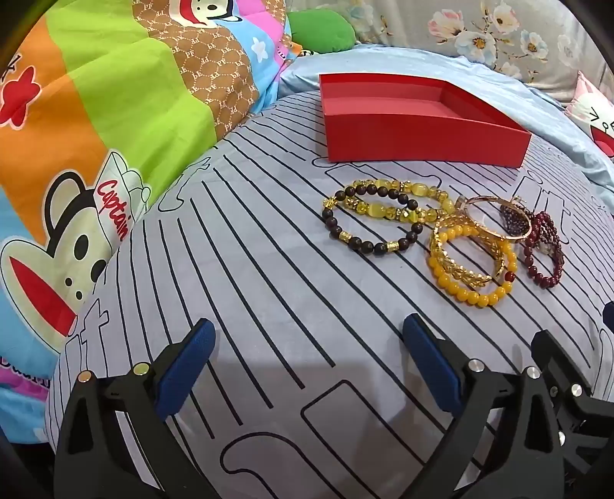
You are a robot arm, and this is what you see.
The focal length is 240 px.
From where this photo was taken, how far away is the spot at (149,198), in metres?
0.227
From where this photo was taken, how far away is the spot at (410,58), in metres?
0.574
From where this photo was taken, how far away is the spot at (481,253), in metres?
0.132
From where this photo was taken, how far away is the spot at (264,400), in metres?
0.098
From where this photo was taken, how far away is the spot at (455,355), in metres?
0.070
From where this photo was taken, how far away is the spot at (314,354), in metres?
0.111
